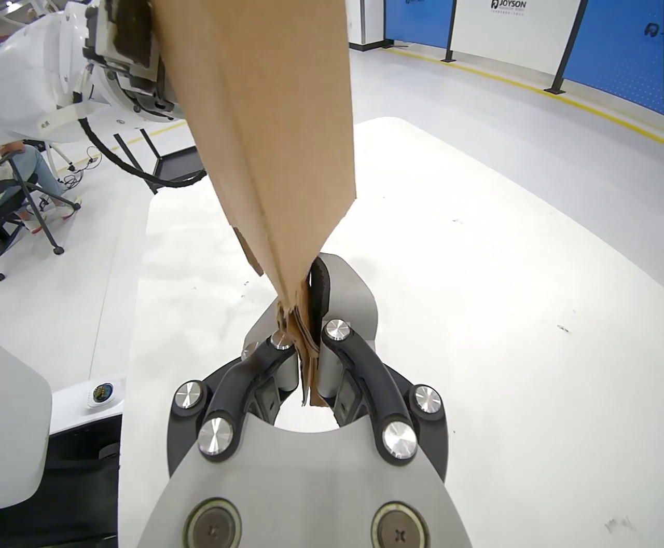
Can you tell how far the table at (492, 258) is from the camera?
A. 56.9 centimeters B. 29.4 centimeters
B
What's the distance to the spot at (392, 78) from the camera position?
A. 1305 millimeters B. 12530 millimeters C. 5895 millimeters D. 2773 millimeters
D
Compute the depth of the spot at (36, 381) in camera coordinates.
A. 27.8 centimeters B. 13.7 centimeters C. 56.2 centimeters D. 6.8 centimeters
A
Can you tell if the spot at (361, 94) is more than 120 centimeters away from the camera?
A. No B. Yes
B
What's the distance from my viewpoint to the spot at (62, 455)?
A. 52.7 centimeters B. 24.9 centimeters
A
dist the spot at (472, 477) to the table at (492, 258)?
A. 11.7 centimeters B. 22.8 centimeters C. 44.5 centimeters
B
